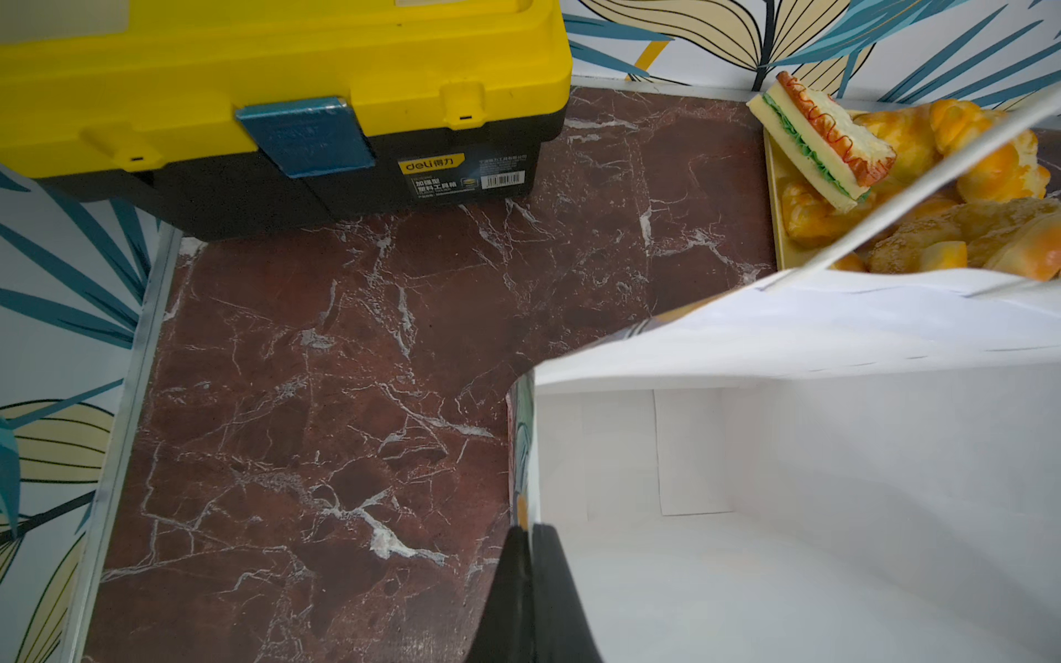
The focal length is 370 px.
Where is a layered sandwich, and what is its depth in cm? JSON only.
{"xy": [841, 157], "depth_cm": 35.4}
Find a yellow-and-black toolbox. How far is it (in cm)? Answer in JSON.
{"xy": [252, 116], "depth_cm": 22.2}
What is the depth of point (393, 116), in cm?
24.1
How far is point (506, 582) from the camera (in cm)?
7.3
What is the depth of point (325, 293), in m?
0.36
